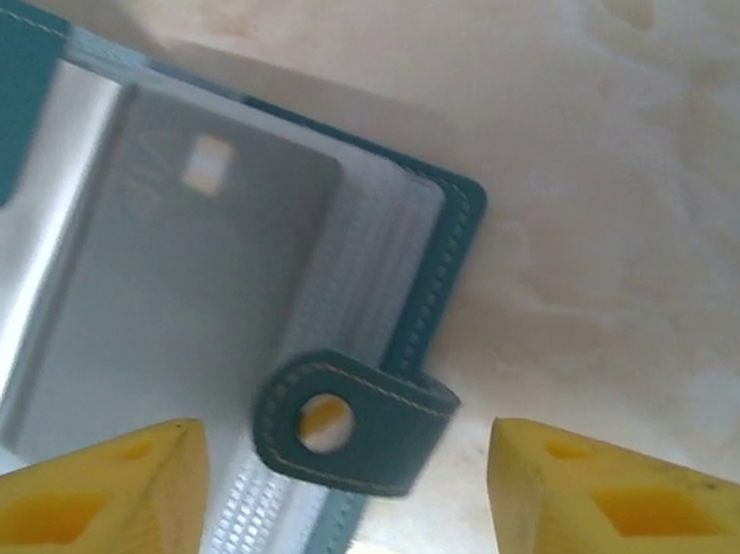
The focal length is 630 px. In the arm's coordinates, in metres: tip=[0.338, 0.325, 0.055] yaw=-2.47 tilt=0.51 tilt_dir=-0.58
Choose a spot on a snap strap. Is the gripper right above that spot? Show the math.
Snap strap: at (353, 421)
Going straight down, the gripper lands at: (370, 405)
Gap right in the picture ≈ -0.003 m
Gap up in the picture ≈ -0.004 m
Picture right, in the arm's axes = (cos(yaw), sin(yaw)) = (cos(-2.47), sin(-2.47)) = (-0.783, -0.622)
Picture up, in the arm's axes = (-sin(yaw), cos(yaw)) = (0.622, -0.783)
Move = gap right × picture right + gap up × picture up = -0.003 × (-0.783, -0.622) + (-0.004) × (0.622, -0.783) = (0.000, 0.005) m
Goal = tip + move = (0.338, 0.325) + (0.000, 0.005) = (0.338, 0.330) m
Distance to move = √(0.000² + 0.005²) = 0.005 m
Lined up (within 0.02 m)? 0.005 < 0.02, so yes
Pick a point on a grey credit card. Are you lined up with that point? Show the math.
Grey credit card: at (202, 285)
Going straight down, the gripper lands at: (370, 405)
Gap right in the picture ≈ -0.037 m
Gap up in the picture ≈ 0.021 m
Picture right, in the arm's axes = (cos(yaw), sin(yaw)) = (cos(-2.47), sin(-2.47)) = (-0.783, -0.622)
Picture up, in the arm's axes = (-sin(yaw), cos(yaw)) = (0.622, -0.783)
Move = gap right × picture right + gap up × picture up = -0.037 × (-0.783, -0.622) + 0.021 × (0.622, -0.783) = (0.042, 0.007) m
Goal = tip + move = (0.338, 0.325) + (0.042, 0.007) = (0.380, 0.332) m
Distance to move = √(0.042² + 0.007²) = 0.043 m
Lined up (within 0.02 m)? 0.043 ≥ 0.02, so no
